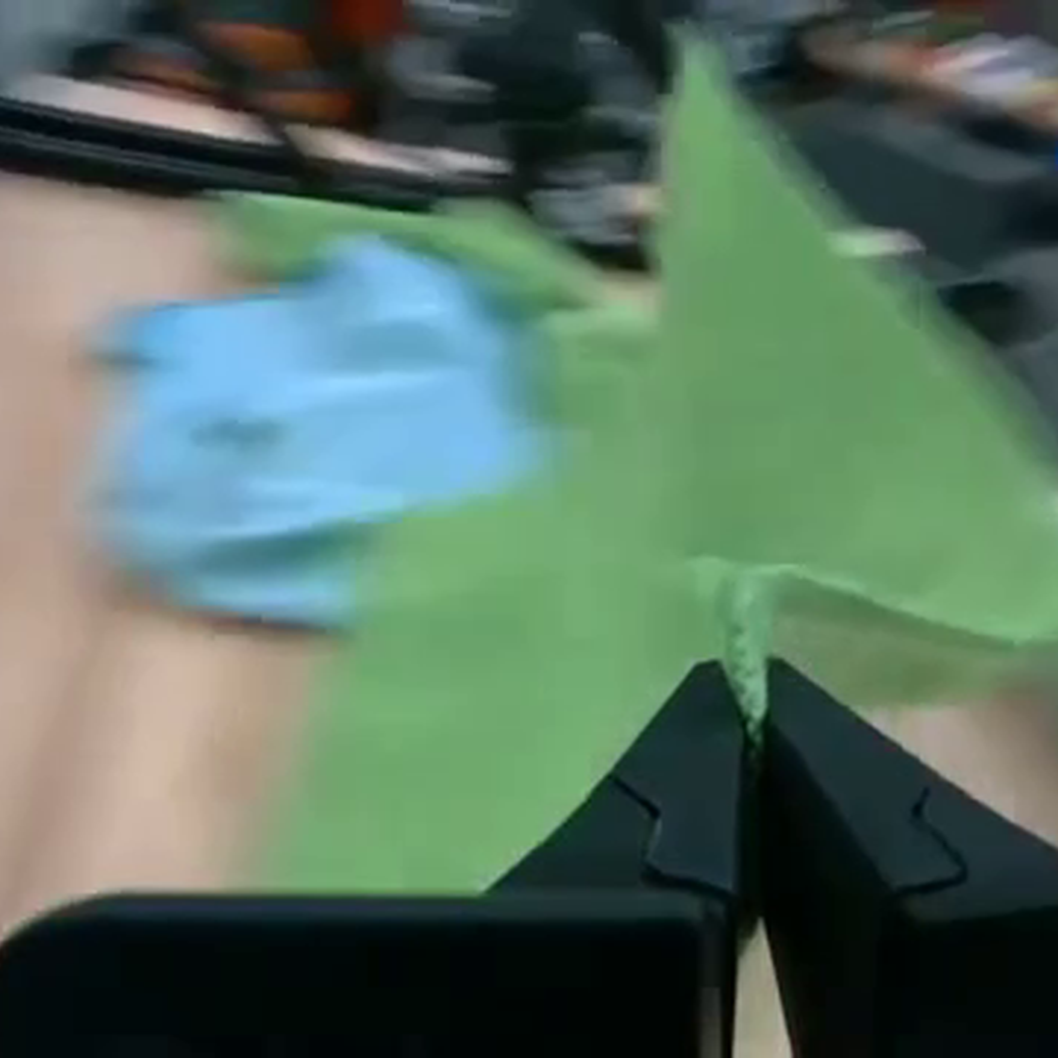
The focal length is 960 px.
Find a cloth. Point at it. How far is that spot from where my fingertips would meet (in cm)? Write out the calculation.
Where the fingertips would meet: pixel (734, 696), depth: about 10.9 cm
Cloth: pixel (327, 395), depth: about 45.9 cm
Forward = object depth - fingertip depth = 45.9 - 10.9 = 35.0 cm
Right of the fingertips: about -16.2 cm
Down from the fingertips: about -8.5 cm
Straight-line distance = sqrt(forward^2 + right^2 + down^2) = sqrt(35.0^2 + (-16.2)^2 + (-8.5)^2) = 39.5 cm
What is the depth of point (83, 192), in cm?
60.4
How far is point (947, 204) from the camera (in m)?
2.086
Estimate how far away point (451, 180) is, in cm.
68.8
